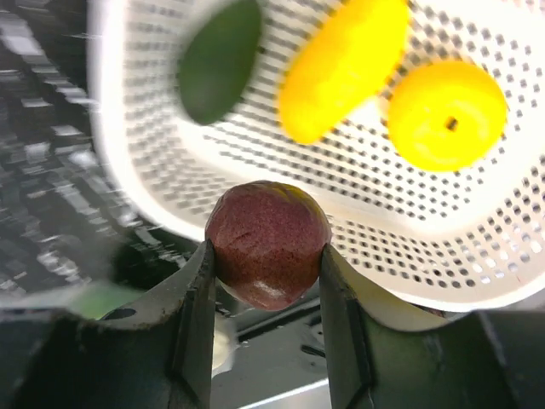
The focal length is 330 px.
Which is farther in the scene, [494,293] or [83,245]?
[83,245]

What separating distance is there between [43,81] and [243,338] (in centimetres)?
36.7

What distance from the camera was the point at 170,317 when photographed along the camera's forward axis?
72 mm

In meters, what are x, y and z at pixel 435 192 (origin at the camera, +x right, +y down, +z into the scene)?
(0.152, -0.015, 0.317)

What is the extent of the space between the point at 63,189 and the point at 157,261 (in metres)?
0.13

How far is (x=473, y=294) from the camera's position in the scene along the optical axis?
0.28 meters

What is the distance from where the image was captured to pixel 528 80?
26.4 centimetres

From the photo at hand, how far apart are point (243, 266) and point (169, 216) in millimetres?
144

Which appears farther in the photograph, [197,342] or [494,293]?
[494,293]

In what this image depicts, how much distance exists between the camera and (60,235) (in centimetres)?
38.5

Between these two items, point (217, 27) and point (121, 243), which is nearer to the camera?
point (217, 27)

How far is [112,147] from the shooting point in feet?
0.76

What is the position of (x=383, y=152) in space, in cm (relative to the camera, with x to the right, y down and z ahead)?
(9.8, -5.0, 30.2)

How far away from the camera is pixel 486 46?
0.26 m

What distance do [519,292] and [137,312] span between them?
302 mm

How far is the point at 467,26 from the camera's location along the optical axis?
0.25m

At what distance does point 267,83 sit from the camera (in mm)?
279

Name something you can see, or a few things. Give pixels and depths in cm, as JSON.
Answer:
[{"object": "white perforated oval basket", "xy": [409, 247], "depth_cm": 31.9}]
